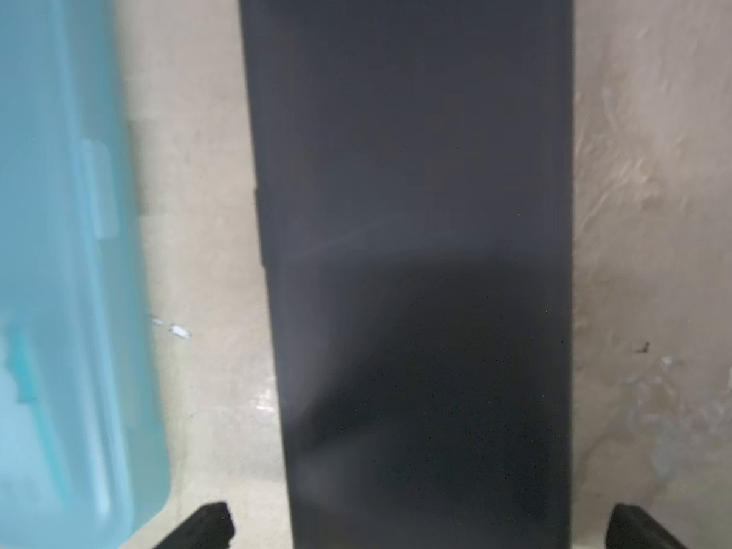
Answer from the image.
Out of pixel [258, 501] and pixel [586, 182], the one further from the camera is pixel [258, 501].
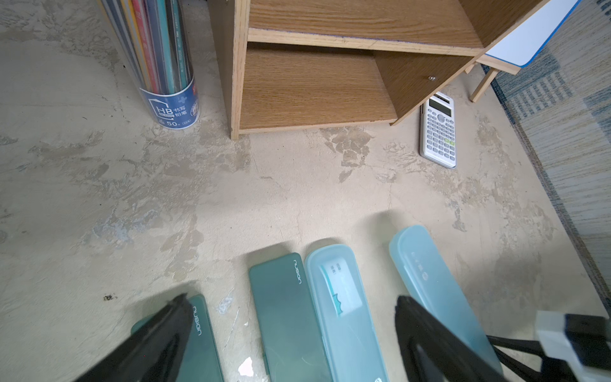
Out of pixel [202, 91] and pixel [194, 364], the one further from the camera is pixel [202, 91].
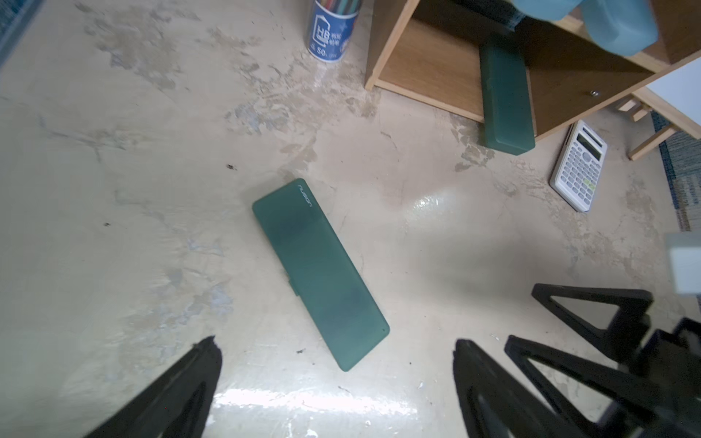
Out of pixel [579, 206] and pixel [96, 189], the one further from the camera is pixel [579, 206].
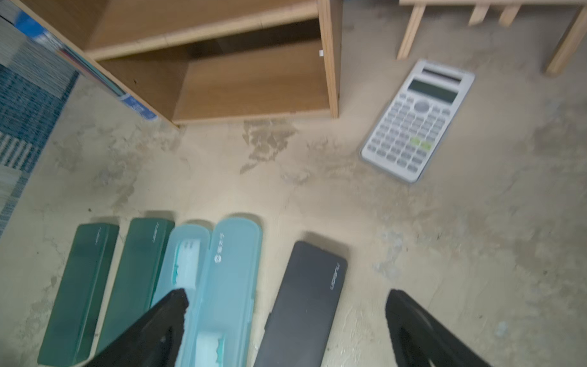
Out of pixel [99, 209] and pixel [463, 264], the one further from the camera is pixel [99, 209].
